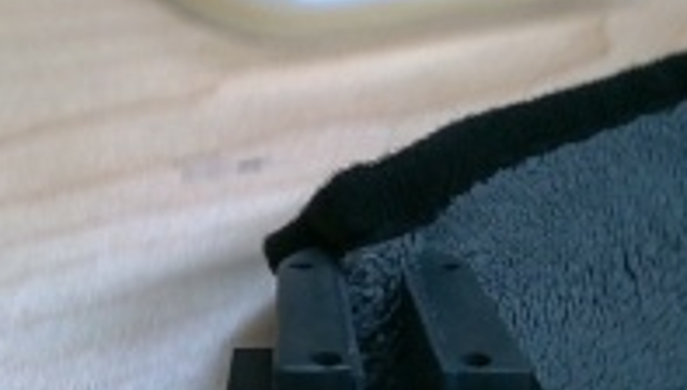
The point at (64,141) has a depth from the camera of 140 millimetres.
As the crow flies, the point at (486,175) to the point at (64,141) is 78 millimetres.
From the camera's viewpoint, the farther of the point at (423,22) and the point at (444,266) is the point at (423,22).
The estimated depth of the point at (360,43) from the camera is 190 millimetres.
The point at (486,175) appears at a camera distance of 116 millimetres.
The range from the camera to the point at (591,182) is 131 millimetres.
